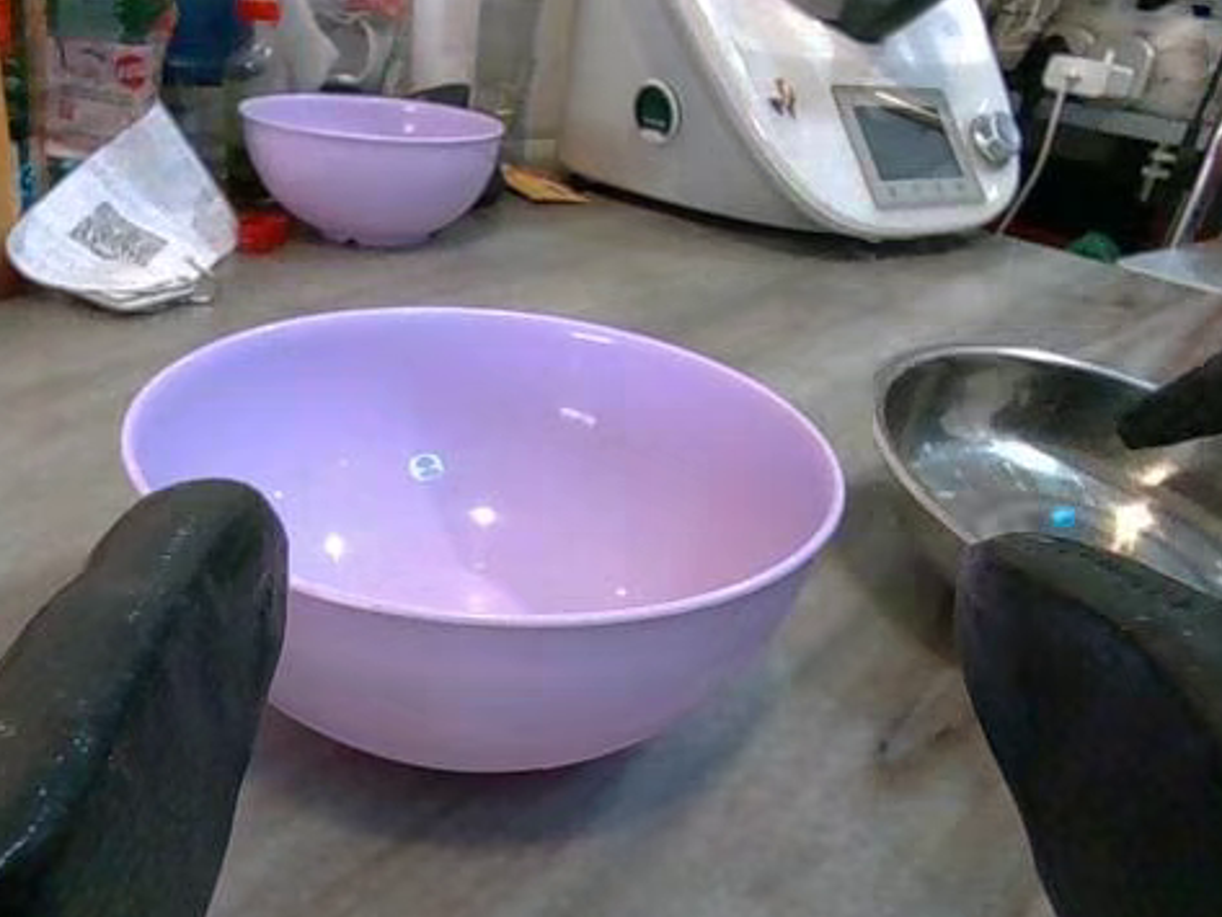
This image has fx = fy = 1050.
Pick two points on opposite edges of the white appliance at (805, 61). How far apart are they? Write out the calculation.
Real size ≈ 31.8 cm
Edges: (577, 24), (1006, 94)
Size in pixels = √((1006 - 577)² + (94 - 24)²) = 435 px
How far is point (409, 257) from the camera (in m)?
0.558
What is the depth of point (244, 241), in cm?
52.3
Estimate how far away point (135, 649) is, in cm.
6.8
